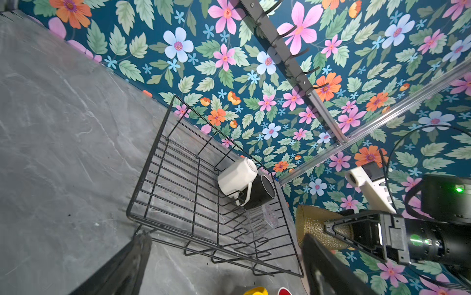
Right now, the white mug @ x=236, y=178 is 39.0 centimetres from the gripper tips.
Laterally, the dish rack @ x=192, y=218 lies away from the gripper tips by 8.1 centimetres left.
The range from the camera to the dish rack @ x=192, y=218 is 41.0 centimetres.
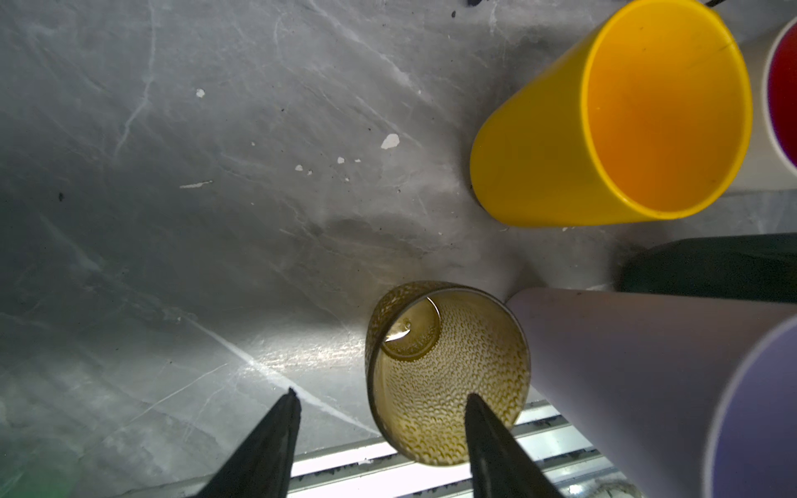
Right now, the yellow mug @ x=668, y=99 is 18.3 centimetres from the gripper tips.
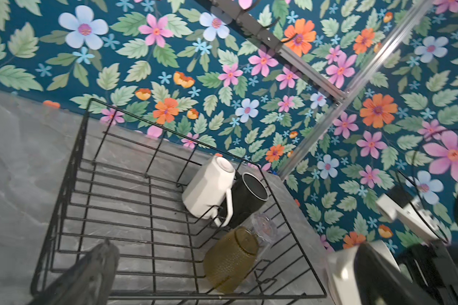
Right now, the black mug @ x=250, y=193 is 45.0 centimetres from the gripper tips.
